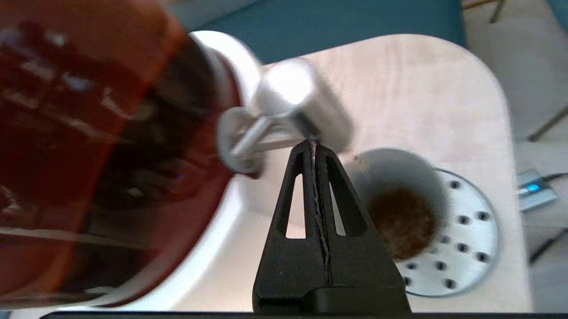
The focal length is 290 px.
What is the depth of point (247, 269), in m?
0.182
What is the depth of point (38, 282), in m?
0.115
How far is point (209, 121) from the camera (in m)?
0.152
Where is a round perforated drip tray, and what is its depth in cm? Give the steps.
Position in the image: (450, 266)
Endpoints: (431, 296), (478, 189)
Span in the image = √((478 − 431)² + (296 − 189)²) = 117 px
Actual span ≈ 10.4 cm
Depth = focal length × actual span / span in the image = 290 × 10.4 / 117 = 25.8 cm
